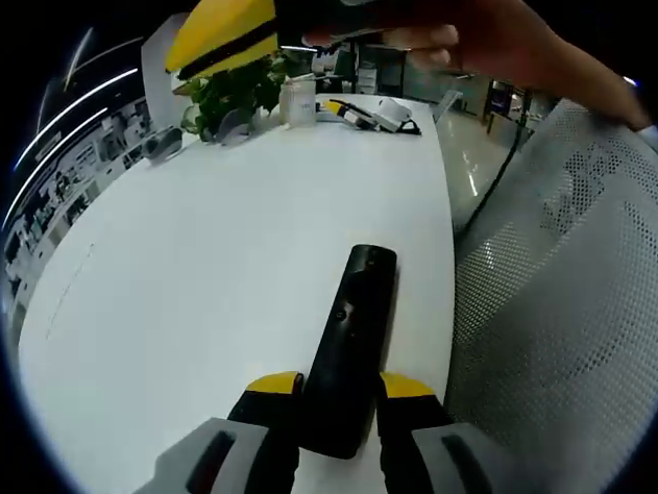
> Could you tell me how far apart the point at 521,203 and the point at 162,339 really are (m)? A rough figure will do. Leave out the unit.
0.32
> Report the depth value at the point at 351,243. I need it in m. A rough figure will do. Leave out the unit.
0.20
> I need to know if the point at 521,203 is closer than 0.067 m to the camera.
no
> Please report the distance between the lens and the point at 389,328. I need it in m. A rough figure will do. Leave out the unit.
0.14
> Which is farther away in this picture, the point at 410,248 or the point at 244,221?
point at 244,221
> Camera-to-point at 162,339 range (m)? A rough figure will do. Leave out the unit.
0.13
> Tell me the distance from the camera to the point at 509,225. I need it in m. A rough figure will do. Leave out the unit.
0.14
